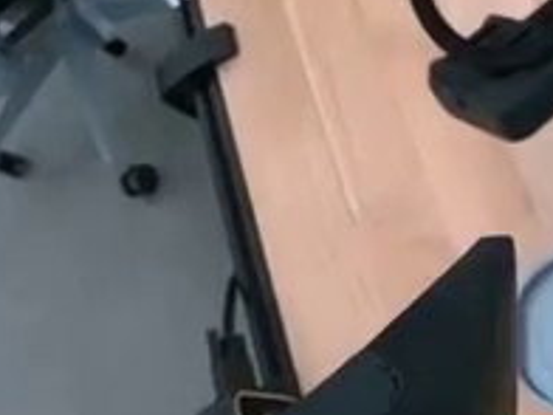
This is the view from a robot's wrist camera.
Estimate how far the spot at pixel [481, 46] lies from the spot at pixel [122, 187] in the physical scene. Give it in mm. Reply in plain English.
About 1662mm.
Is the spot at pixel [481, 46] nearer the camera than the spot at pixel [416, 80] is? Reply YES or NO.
YES
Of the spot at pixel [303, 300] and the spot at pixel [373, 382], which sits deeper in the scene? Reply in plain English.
The spot at pixel [303, 300] is farther.
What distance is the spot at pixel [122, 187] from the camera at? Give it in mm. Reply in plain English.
The spot at pixel [122, 187] sits about 1918mm away.
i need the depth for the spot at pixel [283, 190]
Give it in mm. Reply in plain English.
530mm.
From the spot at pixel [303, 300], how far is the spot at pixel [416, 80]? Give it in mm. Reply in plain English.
It comes to 131mm.
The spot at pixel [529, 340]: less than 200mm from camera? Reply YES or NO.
NO
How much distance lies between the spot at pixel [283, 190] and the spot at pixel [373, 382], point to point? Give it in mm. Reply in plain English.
460mm
